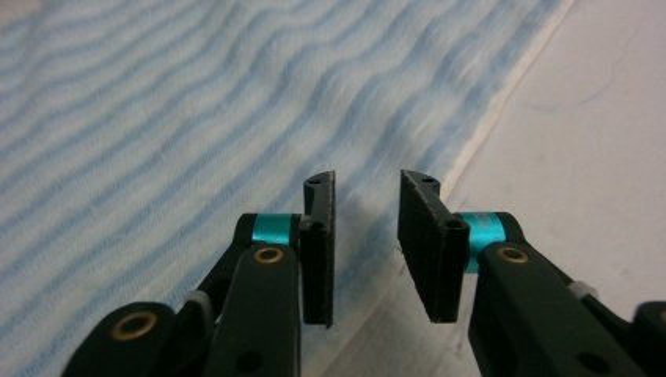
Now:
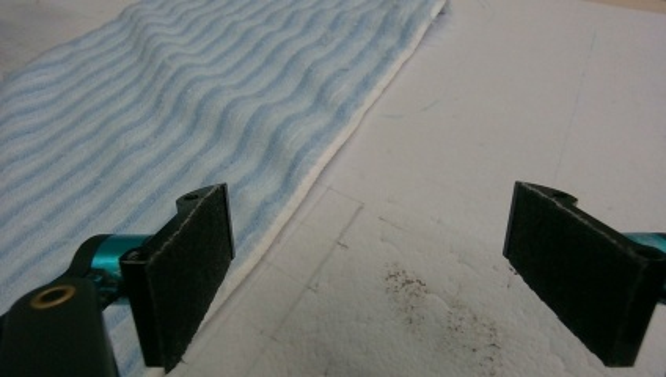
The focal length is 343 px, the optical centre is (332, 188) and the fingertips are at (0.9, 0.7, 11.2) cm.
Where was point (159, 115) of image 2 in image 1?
[233, 74]
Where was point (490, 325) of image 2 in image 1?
out of view
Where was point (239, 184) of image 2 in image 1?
[347, 185]
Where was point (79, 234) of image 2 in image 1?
[136, 230]
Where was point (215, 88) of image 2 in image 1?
[309, 45]
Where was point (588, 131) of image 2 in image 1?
out of view
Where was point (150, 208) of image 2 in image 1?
[226, 203]
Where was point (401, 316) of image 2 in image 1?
out of view
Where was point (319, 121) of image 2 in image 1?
[448, 105]
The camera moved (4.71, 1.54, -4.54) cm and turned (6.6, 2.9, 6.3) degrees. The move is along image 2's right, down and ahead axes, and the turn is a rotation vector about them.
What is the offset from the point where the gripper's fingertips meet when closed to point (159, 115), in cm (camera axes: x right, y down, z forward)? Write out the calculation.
Match in image 1: (233, 74)
Lens distortion: small
Without the rotation = (233, 74) rotated by (-6.6, -2.9, -6.3) degrees = (207, 127)
Shift in x = 207 − 159 = 48 px
Pixels from centre = 207 − 332 = -125 px
Depth = (focal length × move right − pixels from centre × move ahead) ÷ shift = (343 × 4.71 − (-125) × (-4.54)) ÷ 48 = (1615.53 − 567.5) ÷ 48 = 1048.03 ÷ 48 = 21.8 cm
Right of the camera = (x − centre x) × depth ÷ focal length = (159 − 332) × 21.8 ÷ 343 = -11.0 cm
Down from the camera = (y − centre y) × depth ÷ focal length = (115 − 188) × 21.8 ÷ 343 = -4.6 cm
From the fingertips = (right, down, depth) − fingertips = (-11.0, -4.6, 21.8) − (0.9, 0.7, 11.2) = (-11.9, -5.3, 10.6) cm
If I closed now, would that point be between the fingertips? no
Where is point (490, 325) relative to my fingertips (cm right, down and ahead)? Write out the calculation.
Match in image 1: out of view, so can't triangulate
Depth ≈ 12.7 cm
Right of the camera = (x − centre x) × depth ÷ focal length = (490 − 332) × 12.7 ÷ 343 = 5.9 cm
Down from the camera = (y − centre y) × depth ÷ focal length = (325 − 188) × 12.7 ÷ 343 = 5.1 cm
From the fingertips = (right, down, depth) − fingertips = (5.9, 5.1, 12.7) − (0.9, 0.7, 11.2) = (5.0, 4.4, 1.5) cm
If I closed now, would that point be between the fingertips? no
